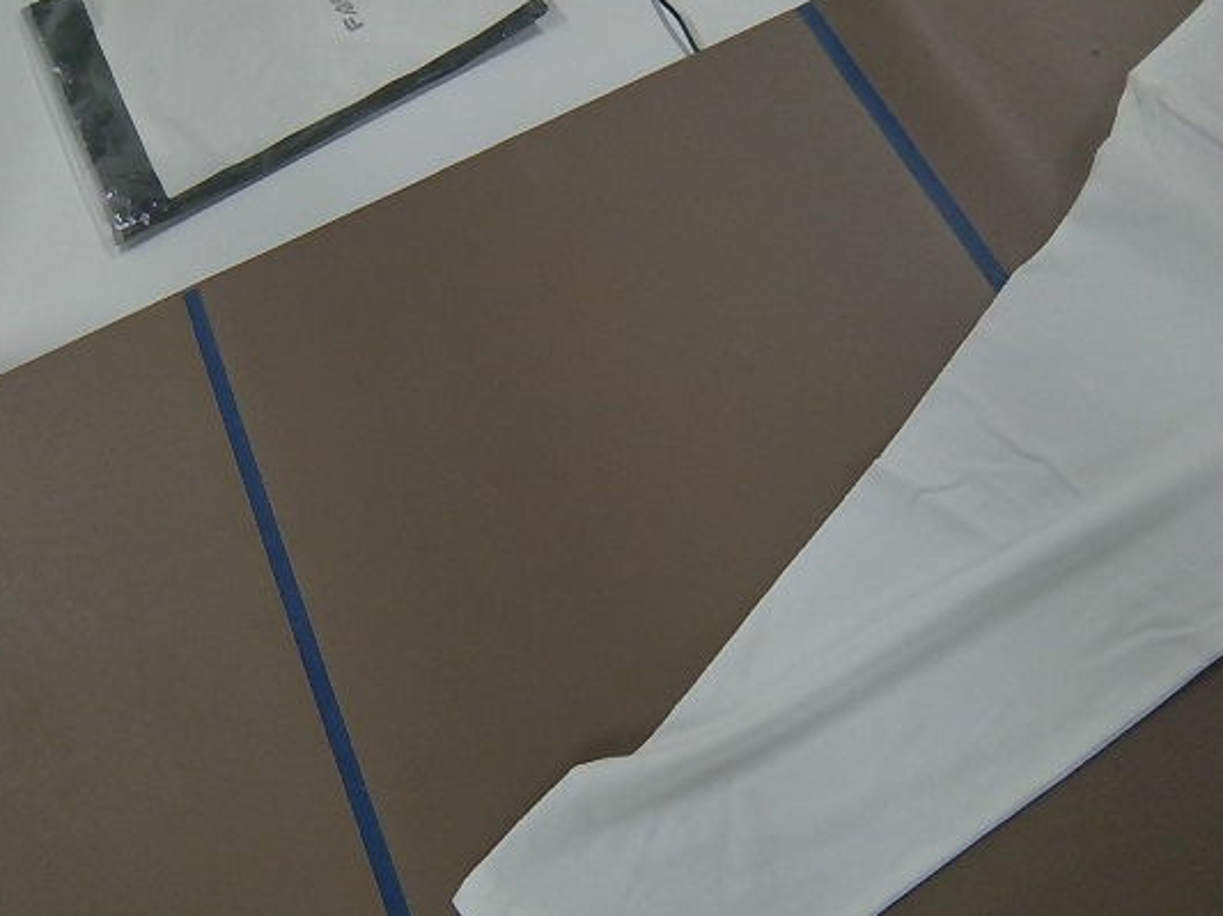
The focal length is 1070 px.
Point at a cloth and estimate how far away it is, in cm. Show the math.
Pixel: (1091, 508)
Endpoints: (888, 446), (1178, 686)
Span in the image = √((1178 - 888)² + (686 - 446)²) = 376 px
True span ≈ 16.9 cm
Depth = focal length · true span / span in the image = 1070 · 16.9 / 376 = 48.1 cm
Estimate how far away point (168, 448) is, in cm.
59.3
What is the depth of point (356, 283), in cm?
61.2
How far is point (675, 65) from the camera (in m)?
0.63
